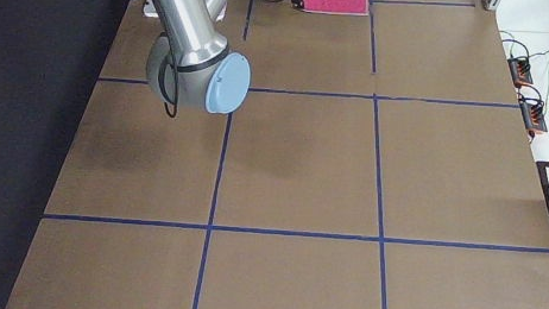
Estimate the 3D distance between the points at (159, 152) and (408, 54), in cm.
77.5
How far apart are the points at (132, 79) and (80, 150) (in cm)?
25.1
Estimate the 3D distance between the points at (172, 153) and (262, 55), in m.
0.40
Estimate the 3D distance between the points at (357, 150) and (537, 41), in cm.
83.9
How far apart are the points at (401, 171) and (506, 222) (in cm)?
26.5
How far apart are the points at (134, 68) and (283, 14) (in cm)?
49.3
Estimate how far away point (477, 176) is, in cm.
110.1
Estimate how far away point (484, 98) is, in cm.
123.9
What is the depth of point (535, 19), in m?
1.57
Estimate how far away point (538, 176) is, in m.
1.11
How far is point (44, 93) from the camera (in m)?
1.15
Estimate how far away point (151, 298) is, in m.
0.94
